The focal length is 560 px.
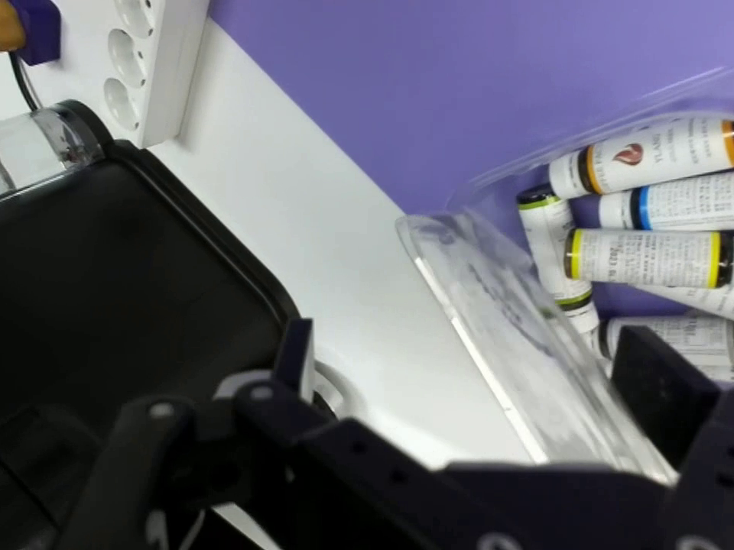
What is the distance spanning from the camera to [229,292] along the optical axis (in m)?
0.481

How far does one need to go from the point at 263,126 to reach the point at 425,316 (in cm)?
17.8

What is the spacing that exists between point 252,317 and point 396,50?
10.21 inches

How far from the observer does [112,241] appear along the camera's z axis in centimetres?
46.4

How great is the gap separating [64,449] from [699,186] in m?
0.376

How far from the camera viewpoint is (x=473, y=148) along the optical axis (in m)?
0.311

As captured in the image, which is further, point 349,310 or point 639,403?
point 349,310

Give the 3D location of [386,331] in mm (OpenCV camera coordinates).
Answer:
(15, 44, 432)

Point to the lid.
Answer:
[520,335]

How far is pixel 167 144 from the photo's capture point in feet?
1.568

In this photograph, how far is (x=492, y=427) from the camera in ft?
1.369

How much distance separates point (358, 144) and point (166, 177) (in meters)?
0.224

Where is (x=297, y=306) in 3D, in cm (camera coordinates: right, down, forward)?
(-6.0, 2.8, 48.6)

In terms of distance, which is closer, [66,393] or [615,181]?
[615,181]

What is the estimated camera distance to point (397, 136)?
33.6cm

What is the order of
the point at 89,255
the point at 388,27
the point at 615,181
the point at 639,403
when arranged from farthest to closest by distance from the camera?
the point at 89,255, the point at 388,27, the point at 615,181, the point at 639,403

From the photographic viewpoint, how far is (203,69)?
0.405m

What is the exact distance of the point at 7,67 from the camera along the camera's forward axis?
0.570 metres
